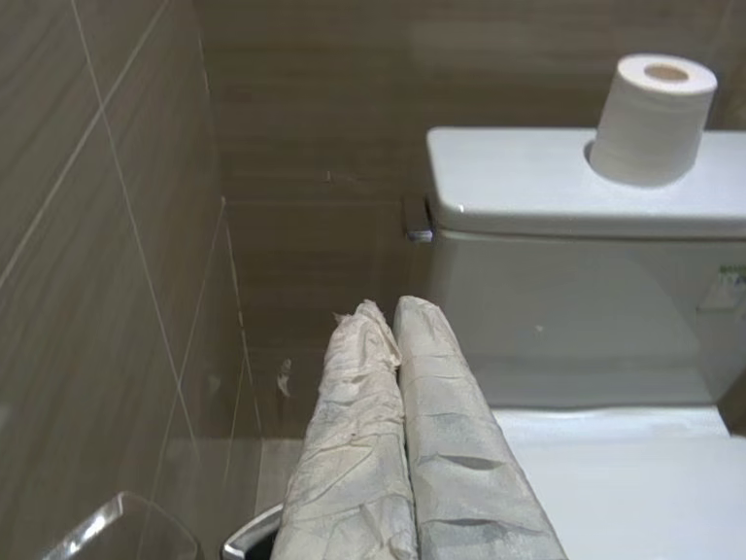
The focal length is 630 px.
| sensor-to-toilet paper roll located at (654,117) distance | 59.7 cm |
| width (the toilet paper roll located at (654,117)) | 10.2 cm |
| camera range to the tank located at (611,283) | 66.7 cm |
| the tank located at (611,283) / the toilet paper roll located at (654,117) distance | 16.7 cm |
